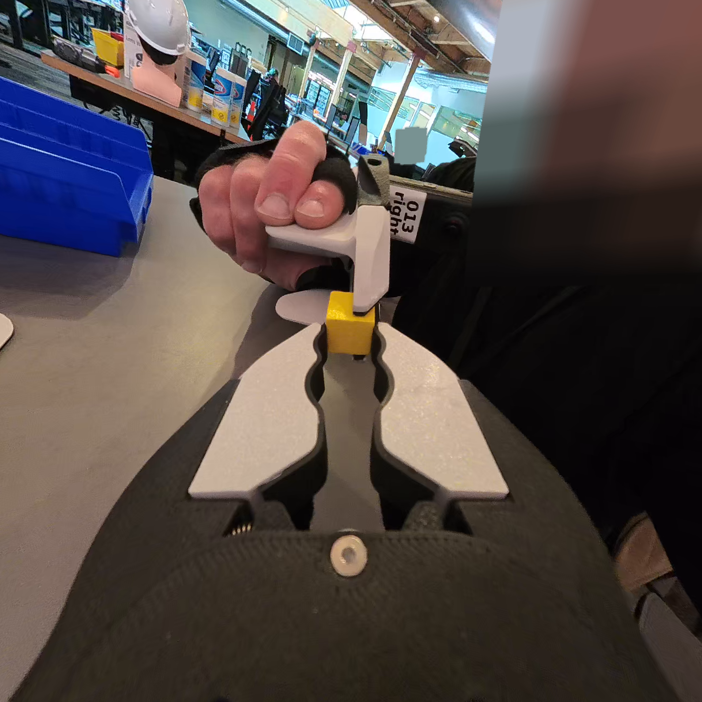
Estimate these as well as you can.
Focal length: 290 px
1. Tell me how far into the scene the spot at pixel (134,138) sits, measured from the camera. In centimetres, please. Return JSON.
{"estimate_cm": 43.5}
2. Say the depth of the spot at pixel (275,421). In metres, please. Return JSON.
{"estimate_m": 0.078}
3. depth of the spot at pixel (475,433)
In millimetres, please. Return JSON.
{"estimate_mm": 75}
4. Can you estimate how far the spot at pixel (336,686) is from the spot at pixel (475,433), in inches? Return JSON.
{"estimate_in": 2.2}
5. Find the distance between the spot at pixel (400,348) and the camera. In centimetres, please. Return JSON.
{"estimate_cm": 10.8}
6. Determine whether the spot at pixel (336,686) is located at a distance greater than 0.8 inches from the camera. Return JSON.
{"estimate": true}
